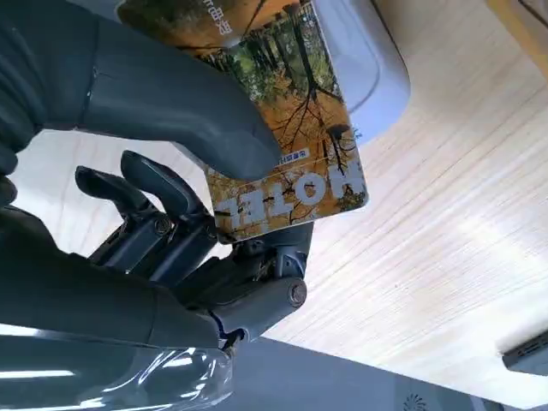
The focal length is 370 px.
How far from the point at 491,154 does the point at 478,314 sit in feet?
0.666

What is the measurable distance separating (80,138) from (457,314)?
336 mm

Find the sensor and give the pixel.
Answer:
(367, 63)

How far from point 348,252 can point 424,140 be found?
0.096 metres

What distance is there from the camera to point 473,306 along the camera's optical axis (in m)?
0.329

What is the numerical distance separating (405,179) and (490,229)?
0.088m

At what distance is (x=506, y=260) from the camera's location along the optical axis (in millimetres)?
280

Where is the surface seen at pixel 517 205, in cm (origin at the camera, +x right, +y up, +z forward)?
(15.5, 0.0, 23.4)

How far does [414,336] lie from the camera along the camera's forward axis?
1.199 feet

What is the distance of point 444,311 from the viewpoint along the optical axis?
1.089 feet

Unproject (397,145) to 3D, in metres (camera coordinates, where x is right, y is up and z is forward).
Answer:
(0.065, 0.031, 0.194)

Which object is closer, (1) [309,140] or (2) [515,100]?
(1) [309,140]

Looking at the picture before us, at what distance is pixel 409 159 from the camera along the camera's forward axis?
20.1 centimetres

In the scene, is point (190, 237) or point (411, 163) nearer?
point (190, 237)

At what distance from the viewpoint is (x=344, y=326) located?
0.338 meters

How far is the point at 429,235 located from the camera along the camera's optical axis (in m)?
0.250

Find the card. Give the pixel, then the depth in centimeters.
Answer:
(294, 128), 12.1 centimeters

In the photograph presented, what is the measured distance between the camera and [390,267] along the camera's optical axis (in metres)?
0.274

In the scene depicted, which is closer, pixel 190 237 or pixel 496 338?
pixel 190 237
